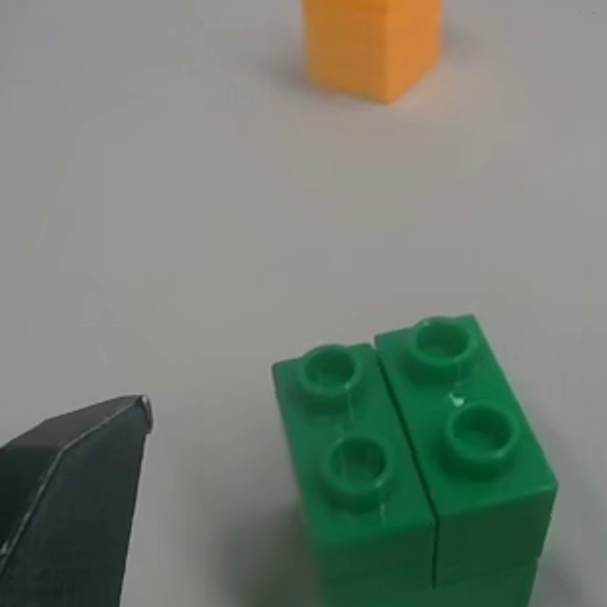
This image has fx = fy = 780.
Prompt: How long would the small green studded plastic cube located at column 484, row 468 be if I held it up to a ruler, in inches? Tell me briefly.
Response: 1.4 inches end to end.

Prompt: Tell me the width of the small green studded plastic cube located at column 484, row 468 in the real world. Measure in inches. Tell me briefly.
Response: 0.6 inches or so.

